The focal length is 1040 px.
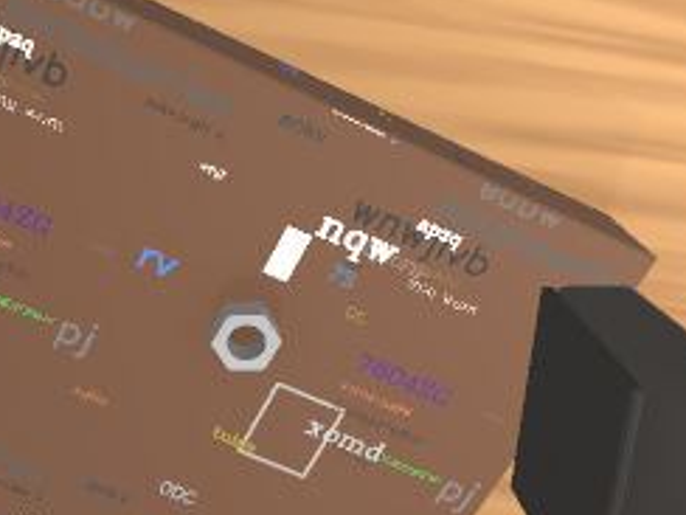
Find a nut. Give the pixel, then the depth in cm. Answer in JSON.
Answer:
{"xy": [251, 353], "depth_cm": 22.2}

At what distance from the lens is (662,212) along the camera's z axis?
0.851ft

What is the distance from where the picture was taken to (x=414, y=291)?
0.743 feet

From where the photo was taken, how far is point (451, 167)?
0.712ft

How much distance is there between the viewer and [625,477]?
93mm

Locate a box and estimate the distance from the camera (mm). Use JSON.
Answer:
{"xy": [85, 249], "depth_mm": 211}

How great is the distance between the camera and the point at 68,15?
0.192m

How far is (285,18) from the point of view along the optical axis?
227 mm

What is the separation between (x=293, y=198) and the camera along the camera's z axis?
21.4 cm
